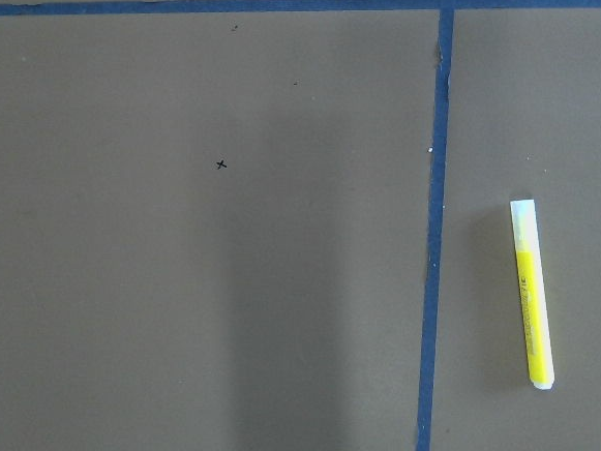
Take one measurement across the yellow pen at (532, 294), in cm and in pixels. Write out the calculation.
Physical span: about 13.3 cm
Edges: (521, 200), (543, 389)
Span in the image = sqrt((543 - 521)^2 + (389 - 200)^2) = 190 px
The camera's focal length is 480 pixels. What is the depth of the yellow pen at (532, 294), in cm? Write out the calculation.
Distance from the camera = focal length * physical span / span in the image = 480 * 13.3 / 190 = 33.6 cm
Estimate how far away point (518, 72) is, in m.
0.341
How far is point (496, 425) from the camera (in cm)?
34.8
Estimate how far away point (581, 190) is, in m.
0.336
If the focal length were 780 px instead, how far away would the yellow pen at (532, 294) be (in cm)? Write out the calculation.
Distance from the camera = focal length * physical span / span in the image = 780 * 13.3 / 190 = 54.6 cm
